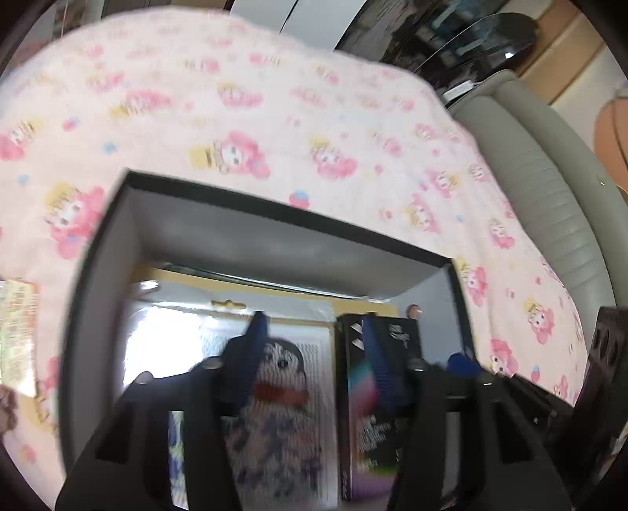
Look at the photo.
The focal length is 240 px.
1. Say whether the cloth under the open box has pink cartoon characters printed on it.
Yes, it does.
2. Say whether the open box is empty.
No, there are packaged items inside it.
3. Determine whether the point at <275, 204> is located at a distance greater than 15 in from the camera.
No
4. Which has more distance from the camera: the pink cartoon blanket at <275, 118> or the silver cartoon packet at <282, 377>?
pink cartoon blanket
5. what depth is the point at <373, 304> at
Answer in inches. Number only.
10.0
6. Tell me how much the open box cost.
I can't tell the box's price from a photo.
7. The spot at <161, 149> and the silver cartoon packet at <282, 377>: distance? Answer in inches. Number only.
11.0
